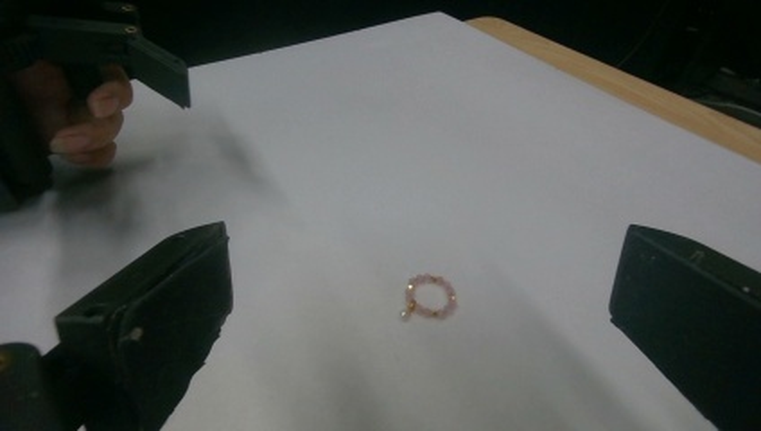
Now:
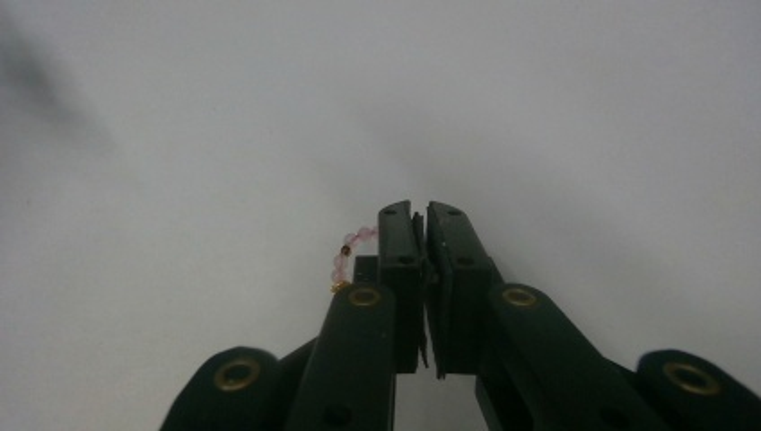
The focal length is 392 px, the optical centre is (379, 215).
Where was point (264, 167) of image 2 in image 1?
[376, 226]
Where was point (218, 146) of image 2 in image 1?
[348, 210]
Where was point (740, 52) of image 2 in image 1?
[681, 202]
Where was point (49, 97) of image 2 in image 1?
[245, 169]
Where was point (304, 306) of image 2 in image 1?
[398, 304]
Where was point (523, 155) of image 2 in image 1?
[539, 241]
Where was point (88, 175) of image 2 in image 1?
[267, 215]
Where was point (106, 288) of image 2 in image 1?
[277, 277]
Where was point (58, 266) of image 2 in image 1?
[248, 261]
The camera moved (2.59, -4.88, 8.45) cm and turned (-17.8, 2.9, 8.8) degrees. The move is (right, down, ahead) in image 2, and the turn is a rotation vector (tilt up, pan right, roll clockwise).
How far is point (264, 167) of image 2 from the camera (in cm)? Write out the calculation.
In image 1: (376, 226)
Lens distortion: small
Without the rotation = (376, 226) rotated by (17.8, -2.9, -8.8) degrees = (348, 103)
Disparity in x = 348 - 264 = 84 px
Pixels from centre = 348 - 379 = -31 px
Depth = (focal length · move right - pixels from centre · move ahead) / disparity = (392 · 2.59 - (-31) · 8.45) / 84 = (1015.28 - (-261.95)) / 84 = 1277.23 / 84 = 15.2 cm
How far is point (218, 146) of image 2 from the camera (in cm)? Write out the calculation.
In image 1: (348, 210)
Lens distortion: small
Without the rotation = (348, 210) rotated by (17.8, -2.9, -8.8) degrees = (315, 91)
Disparity in x = 315 - 218 = 97 px
Pixels from centre = 315 - 379 = -64 px
Depth = (focal length · move right - pixels from centre · move ahead) / disparity = (392 · 2.59 - (-64) · 8.45) / 97 = (1015.28 - (-540.8)) / 97 = 1556.08 / 97 = 16.0 cm
